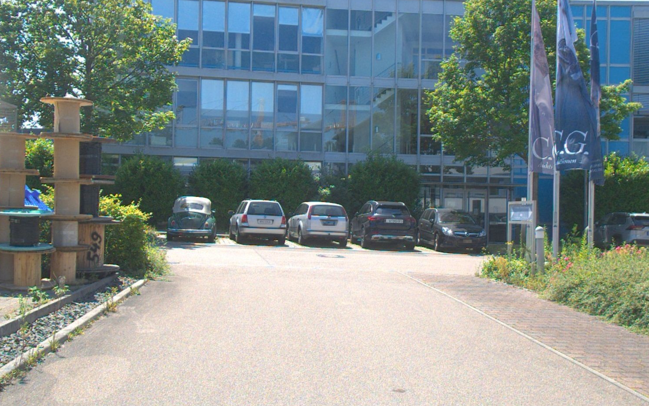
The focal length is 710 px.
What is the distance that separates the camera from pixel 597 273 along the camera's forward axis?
11.0 metres

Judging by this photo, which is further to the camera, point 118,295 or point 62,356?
point 118,295

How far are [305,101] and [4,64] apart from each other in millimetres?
15547

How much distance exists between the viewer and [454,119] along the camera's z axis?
29.8m

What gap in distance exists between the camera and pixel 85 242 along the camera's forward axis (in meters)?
12.0

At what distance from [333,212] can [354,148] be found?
12366 millimetres

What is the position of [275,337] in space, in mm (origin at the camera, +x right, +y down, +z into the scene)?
(-556, 1459, 8050)

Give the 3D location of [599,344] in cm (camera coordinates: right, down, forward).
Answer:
(312, 153, 803)

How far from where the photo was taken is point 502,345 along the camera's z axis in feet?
25.6

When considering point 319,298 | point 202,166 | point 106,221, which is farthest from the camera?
point 202,166

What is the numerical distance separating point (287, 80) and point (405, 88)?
19.5 feet

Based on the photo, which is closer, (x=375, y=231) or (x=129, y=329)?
(x=129, y=329)

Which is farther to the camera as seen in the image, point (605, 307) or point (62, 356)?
point (605, 307)

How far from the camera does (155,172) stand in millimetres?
29269

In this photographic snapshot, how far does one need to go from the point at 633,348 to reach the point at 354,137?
2961 centimetres

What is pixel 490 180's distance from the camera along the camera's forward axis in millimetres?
39233

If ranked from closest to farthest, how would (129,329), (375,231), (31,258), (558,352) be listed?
1. (558,352)
2. (129,329)
3. (31,258)
4. (375,231)

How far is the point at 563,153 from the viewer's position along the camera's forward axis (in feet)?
47.3

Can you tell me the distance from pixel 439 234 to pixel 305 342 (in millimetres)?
17688

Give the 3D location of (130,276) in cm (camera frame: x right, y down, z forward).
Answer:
(-355, 128, 1293)

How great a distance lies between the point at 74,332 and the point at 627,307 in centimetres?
718

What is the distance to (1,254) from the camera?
39.9ft

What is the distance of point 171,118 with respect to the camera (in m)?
27.2
